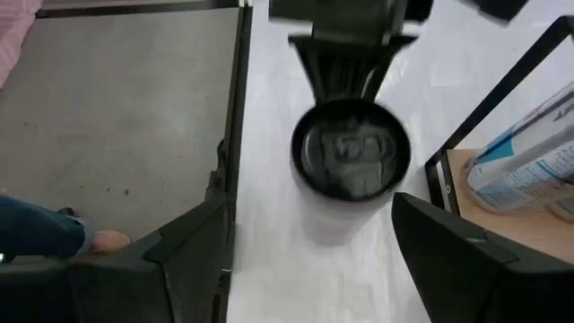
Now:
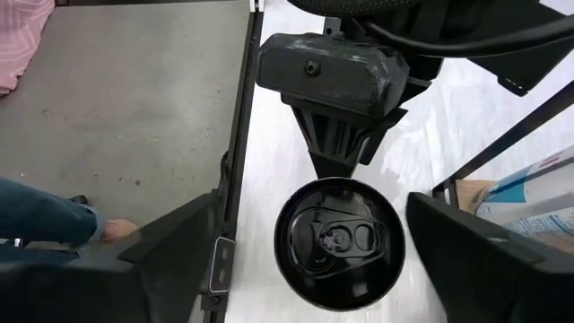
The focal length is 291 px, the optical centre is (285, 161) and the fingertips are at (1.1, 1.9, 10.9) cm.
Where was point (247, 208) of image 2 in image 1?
[245, 194]
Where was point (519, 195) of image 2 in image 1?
[508, 150]
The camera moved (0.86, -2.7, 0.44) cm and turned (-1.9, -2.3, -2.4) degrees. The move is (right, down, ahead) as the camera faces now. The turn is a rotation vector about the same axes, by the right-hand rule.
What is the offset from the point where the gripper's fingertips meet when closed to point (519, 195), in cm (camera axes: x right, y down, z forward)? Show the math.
Same point in image 1: (508, 150)
Lens distortion: small
With the camera's turn undone = (508, 150) rotated by (1.9, 2.3, 2.4) degrees = (528, 150)
Disparity in y = 150 − 195 = -45 px
Pixels from centre = 150 − 161 = -11 px
Depth = (focal length × move down − pixels from centre × move ahead) ÷ disparity = (291 × (-2.7) − (-11) × 0.44) ÷ (-45) = (-785.7 − (-4.84)) ÷ (-45) = -780.86 ÷ (-45) = 17.4 cm
Right of the camera ≈ 14.2 cm
Down from the camera ≈ 2.0 cm
From the fingertips = (right, down, depth) − fingertips = (14.2, 2.0, 17.4) − (1.1, 1.9, 10.9) = (13.1, 0.1, 6.5) cm
Between the fingers? no
